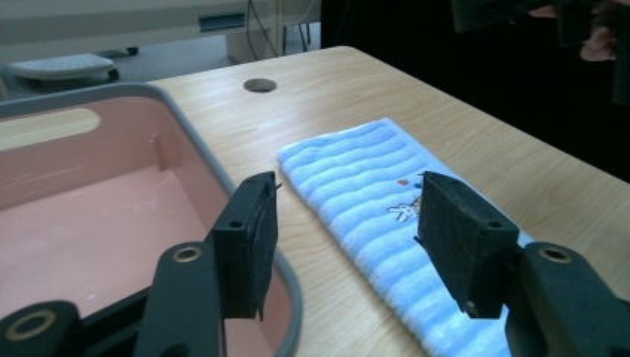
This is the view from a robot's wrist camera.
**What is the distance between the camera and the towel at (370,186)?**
0.307m

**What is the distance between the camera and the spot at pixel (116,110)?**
0.277m

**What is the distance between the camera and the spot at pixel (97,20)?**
1.140m

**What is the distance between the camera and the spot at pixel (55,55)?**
1.128m

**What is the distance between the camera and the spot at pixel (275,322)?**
0.177m

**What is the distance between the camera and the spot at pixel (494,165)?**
0.378m

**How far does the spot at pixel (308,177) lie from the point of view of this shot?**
0.311m

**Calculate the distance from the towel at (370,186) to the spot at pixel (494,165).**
0.175m

